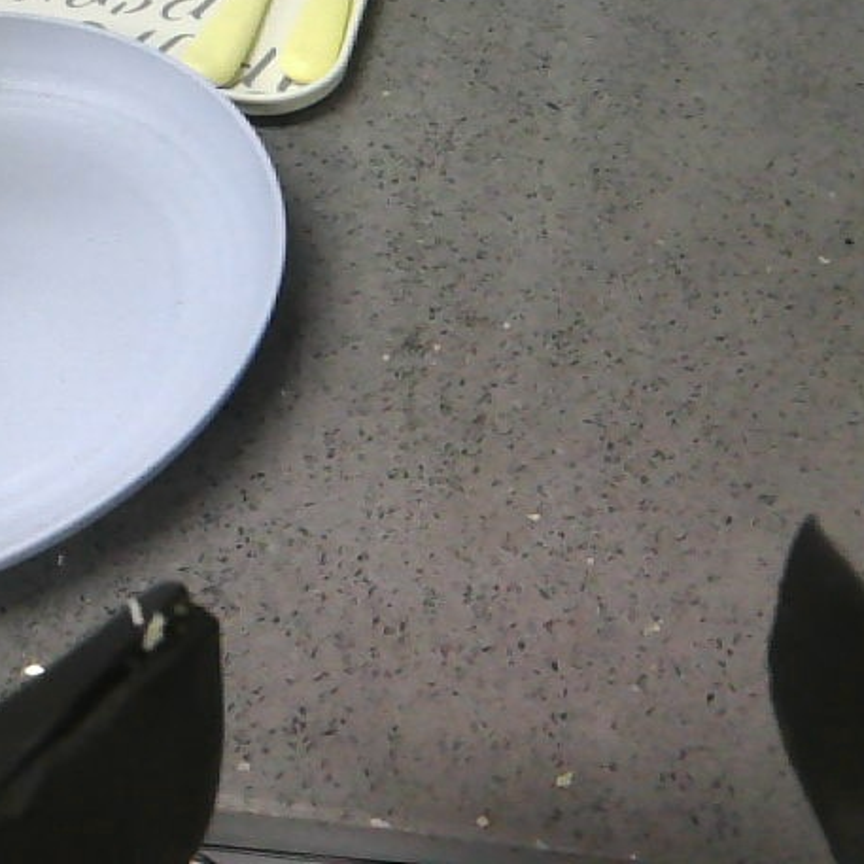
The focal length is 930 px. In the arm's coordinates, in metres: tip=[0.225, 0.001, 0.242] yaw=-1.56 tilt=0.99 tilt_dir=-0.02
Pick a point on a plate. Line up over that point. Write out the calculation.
Plate: pixel (80, 203)
Spot straight below the gripper: (467, 850)
Gap right in the picture: about -0.135 m
Gap up in the picture: about 0.202 m
Picture right, in the arm's axes = (cos(yaw), sin(yaw)) = (cos(-1.56), sin(-1.56)) = (0.011, -1.000)
Picture up, in the arm's axes = (-sin(yaw), cos(yaw)) = (1.000, 0.011)
Move = gap right * picture right + gap up * picture up = -0.135 * (0.011, -1.000) + 0.202 * (1.000, 0.011) = (0.201, 0.137) m
Goal = tip + move = (0.225, 0.001) + (0.201, 0.137) = (0.426, 0.138) m
Distance to move = sqrt(0.201^2 + 0.137^2) = 0.243 m
Lined up before moving (within 0.02 m)? 0.243 >= 0.02, so no
